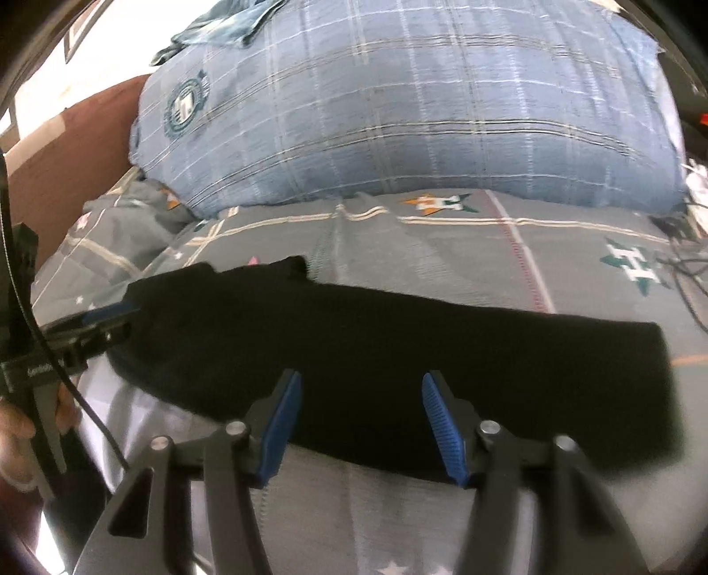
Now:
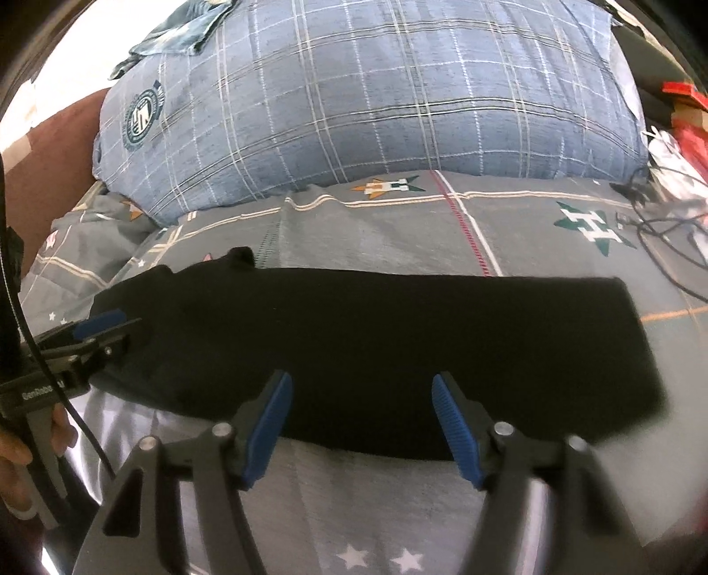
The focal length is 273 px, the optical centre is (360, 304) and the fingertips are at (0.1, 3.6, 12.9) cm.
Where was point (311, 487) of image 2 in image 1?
[363, 507]
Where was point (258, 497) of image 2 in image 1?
[304, 512]
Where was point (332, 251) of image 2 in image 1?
[389, 270]
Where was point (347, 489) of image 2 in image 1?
[397, 510]
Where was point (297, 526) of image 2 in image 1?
[340, 540]
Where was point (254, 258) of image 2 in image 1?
[306, 267]
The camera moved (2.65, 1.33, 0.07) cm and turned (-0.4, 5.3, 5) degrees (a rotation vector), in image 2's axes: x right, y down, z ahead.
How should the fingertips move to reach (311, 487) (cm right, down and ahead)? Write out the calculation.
Same point in image 1: (363, 507)
Lens distortion: too large to triangulate
Depth by eye ≈ 12.4 cm
Right of the camera ≈ -2.7 cm
Down from the camera ≈ 10.1 cm
Offset = (right, down, depth) − fingertips = (-2.7, 10.1, 12.4) − (0.1, 3.6, 12.9) = (-2.8, 6.5, -0.5) cm
Between the fingers? no
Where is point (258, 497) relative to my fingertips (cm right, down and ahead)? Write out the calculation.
Same point in image 1: (304, 512)
Lens distortion: too large to triangulate
Depth by eye ≈ 12.2 cm
Right of the camera ≈ -6.0 cm
Down from the camera ≈ 11.3 cm
Offset = (right, down, depth) − fingertips = (-6.0, 11.3, 12.2) − (0.1, 3.6, 12.9) = (-6.1, 7.7, -0.7) cm
Between the fingers? no
